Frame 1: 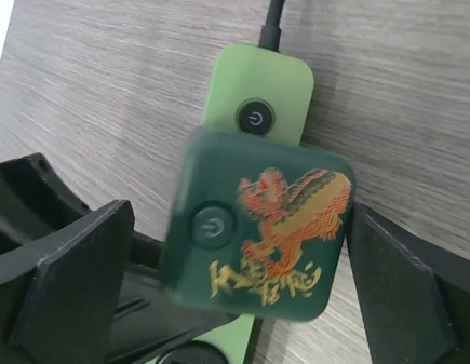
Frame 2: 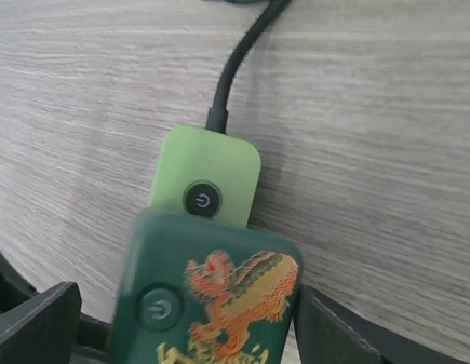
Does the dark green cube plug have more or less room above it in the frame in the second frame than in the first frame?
More.

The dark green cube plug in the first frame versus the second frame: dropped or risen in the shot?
Risen.

